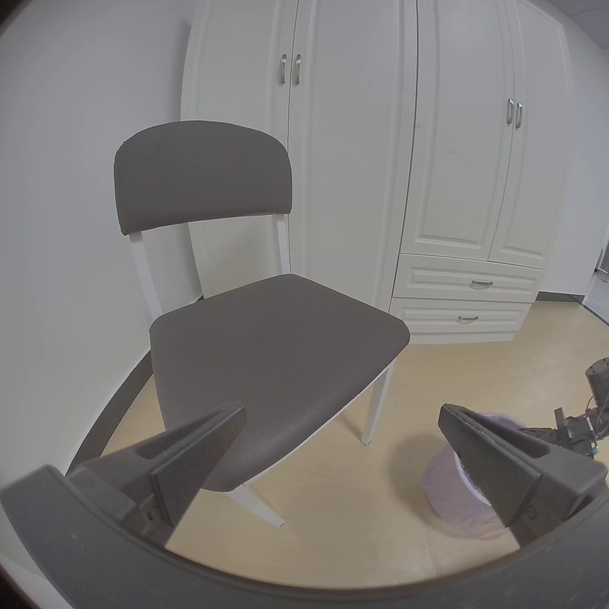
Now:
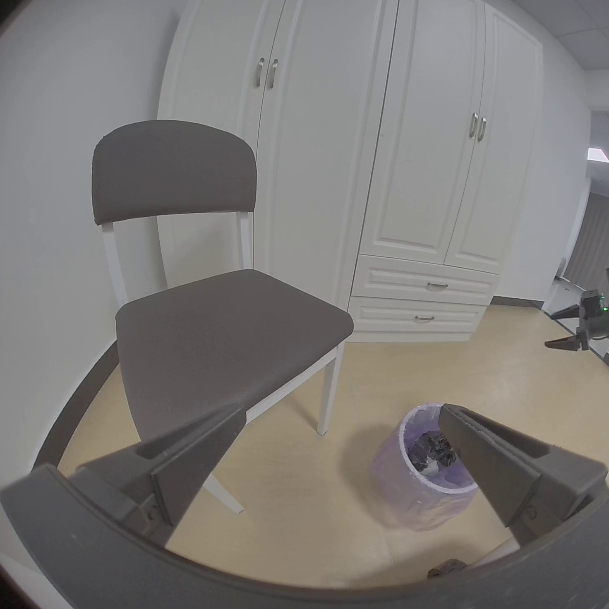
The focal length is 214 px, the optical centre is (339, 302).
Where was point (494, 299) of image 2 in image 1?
[539, 295]
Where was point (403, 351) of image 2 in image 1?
[446, 354]
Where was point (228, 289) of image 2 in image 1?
[269, 297]
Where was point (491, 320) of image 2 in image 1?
[535, 318]
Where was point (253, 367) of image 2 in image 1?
[307, 387]
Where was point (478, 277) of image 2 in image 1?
[523, 273]
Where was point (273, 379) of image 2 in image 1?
[331, 401]
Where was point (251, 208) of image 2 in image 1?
[287, 210]
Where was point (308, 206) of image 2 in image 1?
[345, 205]
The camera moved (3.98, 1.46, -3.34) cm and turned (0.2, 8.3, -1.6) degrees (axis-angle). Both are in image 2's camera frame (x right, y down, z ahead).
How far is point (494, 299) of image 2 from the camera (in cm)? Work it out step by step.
Same point in image 1: (539, 295)
Lens distortion: too large to triangulate
Depth by eye ≈ 175.7 cm
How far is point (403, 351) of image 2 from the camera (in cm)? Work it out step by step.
Same point in image 1: (446, 354)
Lens distortion: too large to triangulate
Depth by eye ≈ 103.6 cm
